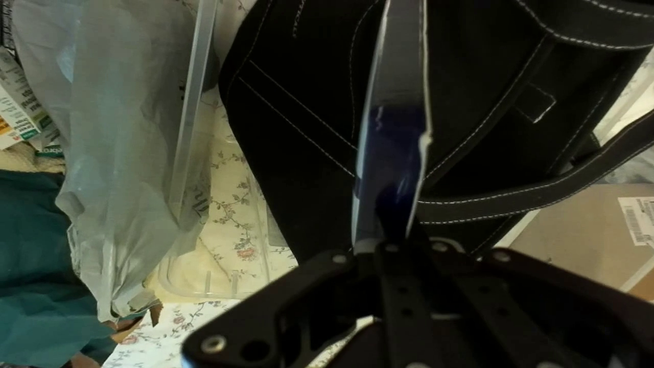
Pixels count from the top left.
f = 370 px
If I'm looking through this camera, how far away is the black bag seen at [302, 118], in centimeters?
43.6 cm.
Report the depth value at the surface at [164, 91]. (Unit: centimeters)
33.3 cm.
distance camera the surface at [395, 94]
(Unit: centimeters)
12.3 cm.
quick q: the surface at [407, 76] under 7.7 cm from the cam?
No.
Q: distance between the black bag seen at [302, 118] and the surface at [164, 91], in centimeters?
15.4 cm.
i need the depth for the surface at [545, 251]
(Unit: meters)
0.767 m.
